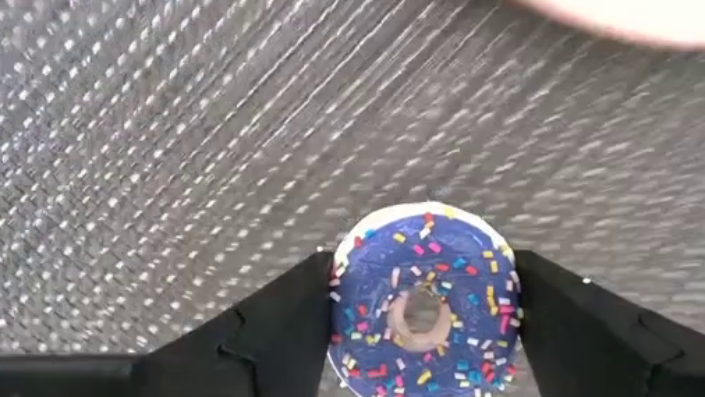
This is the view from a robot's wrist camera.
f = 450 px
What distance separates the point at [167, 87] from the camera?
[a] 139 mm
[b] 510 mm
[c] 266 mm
[a] 139 mm
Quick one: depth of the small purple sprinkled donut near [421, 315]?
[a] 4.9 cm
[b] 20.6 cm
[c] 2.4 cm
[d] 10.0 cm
[d] 10.0 cm
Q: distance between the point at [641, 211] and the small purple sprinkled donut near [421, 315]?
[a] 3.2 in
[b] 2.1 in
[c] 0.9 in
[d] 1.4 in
[a] 3.2 in
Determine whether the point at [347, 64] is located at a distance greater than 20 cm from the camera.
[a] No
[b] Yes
[a] No
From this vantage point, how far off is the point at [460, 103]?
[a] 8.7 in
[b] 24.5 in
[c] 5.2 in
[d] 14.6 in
[c] 5.2 in
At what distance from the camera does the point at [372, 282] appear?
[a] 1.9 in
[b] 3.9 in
[b] 3.9 in
